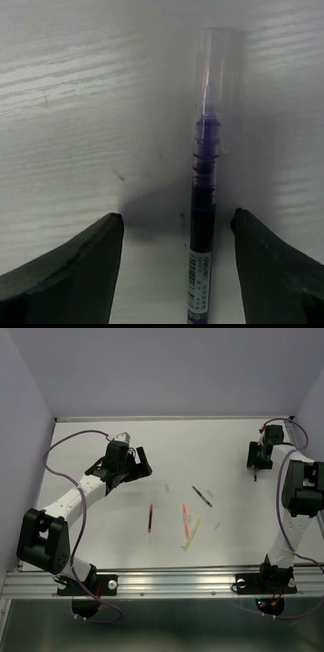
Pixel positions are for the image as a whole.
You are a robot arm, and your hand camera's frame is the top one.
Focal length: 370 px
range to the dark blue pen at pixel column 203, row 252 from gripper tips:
0.017 m
